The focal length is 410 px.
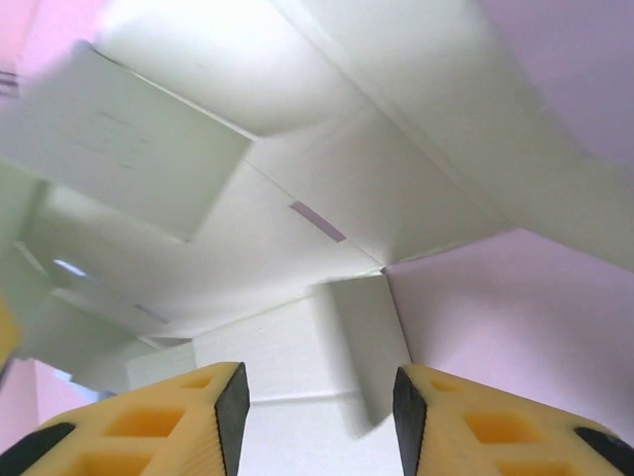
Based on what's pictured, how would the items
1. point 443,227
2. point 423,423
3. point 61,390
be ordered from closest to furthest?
1. point 423,423
2. point 443,227
3. point 61,390

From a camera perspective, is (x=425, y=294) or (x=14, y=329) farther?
(x=14, y=329)

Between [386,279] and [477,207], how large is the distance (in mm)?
38

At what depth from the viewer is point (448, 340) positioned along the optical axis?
0.382 ft

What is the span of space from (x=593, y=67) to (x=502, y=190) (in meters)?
0.032

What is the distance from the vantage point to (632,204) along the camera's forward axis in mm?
84

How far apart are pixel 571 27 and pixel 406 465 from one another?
0.103m

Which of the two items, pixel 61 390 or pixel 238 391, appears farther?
pixel 61 390

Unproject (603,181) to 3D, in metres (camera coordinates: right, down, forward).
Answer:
(0.063, -0.012, 0.088)

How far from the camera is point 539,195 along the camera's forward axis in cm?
9.7

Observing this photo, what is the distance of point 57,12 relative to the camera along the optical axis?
434 millimetres

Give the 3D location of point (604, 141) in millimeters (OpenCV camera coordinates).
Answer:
(63, -21, 87)

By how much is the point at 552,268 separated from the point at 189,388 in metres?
0.085

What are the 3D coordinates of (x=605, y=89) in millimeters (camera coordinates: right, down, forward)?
(62, -32, 87)

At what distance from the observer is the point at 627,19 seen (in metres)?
0.084

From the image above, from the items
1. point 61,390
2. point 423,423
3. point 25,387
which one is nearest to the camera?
point 423,423

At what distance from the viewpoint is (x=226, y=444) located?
7.7 cm

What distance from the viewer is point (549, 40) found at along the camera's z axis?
0.094m

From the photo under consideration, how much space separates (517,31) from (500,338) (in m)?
0.078

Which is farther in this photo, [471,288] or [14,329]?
[14,329]

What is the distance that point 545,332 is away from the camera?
0.098 metres

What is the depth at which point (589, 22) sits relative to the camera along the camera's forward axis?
8.8cm

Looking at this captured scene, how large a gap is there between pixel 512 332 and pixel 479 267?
1.8 cm
